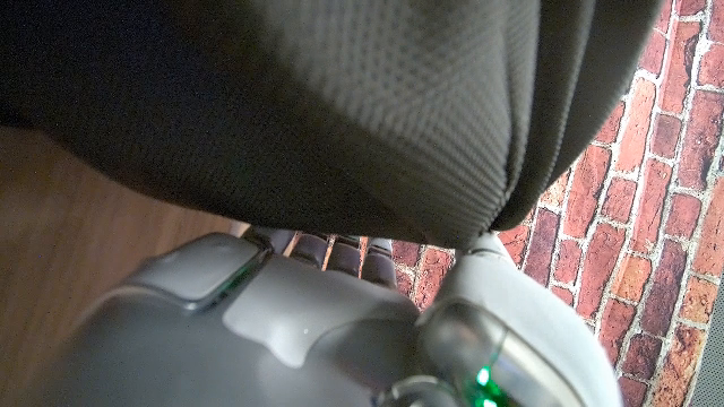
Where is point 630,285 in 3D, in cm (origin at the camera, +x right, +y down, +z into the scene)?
(55.7, 14.3, 53.0)

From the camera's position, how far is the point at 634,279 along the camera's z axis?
1.736 ft

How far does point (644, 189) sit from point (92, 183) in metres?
0.809

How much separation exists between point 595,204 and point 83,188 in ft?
2.395

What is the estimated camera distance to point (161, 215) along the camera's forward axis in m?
0.141

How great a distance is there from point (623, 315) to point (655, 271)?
0.347 ft

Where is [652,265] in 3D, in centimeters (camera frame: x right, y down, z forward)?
(59.6, 10.2, 52.5)

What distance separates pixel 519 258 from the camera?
1.698 ft

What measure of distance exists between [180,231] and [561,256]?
647 mm

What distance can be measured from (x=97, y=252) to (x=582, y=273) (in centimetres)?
72.0

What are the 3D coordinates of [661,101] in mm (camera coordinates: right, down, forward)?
(615, -215, 525)

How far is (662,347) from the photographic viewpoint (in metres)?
0.530

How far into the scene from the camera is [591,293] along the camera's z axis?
533 millimetres

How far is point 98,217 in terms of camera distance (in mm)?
107

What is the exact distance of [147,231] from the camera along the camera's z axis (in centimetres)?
13.5

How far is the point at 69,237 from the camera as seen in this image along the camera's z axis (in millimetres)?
98

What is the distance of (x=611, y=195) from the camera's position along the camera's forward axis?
1.714ft

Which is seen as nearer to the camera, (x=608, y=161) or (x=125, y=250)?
(x=125, y=250)

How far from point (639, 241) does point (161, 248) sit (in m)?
0.787

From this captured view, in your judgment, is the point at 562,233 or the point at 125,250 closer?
the point at 125,250
